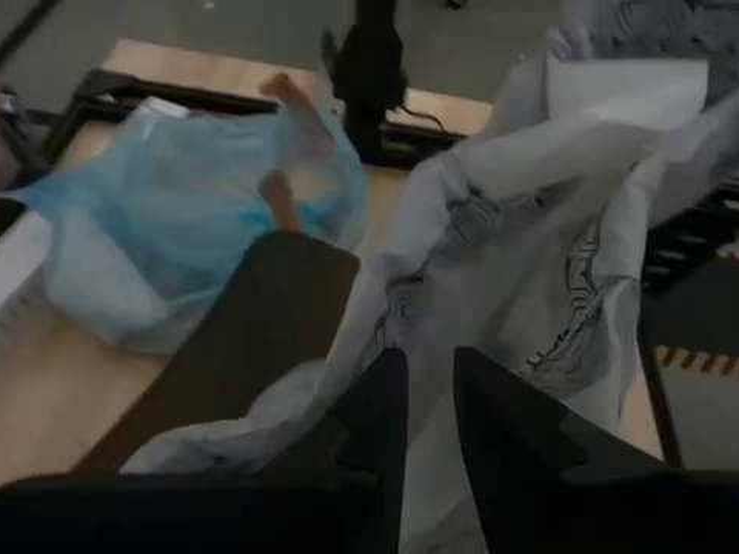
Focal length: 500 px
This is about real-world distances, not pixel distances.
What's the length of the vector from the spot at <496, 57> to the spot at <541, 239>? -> That's roughly 245.5 centimeters.
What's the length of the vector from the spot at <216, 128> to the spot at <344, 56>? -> That's roughly 16.1 centimeters.
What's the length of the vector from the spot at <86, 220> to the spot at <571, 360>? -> That's roughly 44.2 centimeters.
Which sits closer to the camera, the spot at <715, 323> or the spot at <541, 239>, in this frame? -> Closer: the spot at <541, 239>
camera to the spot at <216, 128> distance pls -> 50.6 centimeters.
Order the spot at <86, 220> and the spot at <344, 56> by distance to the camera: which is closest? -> The spot at <86, 220> is closest.
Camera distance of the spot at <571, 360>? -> Approximately 12.2 centimeters.
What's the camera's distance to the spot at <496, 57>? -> Approximately 230.2 centimeters.
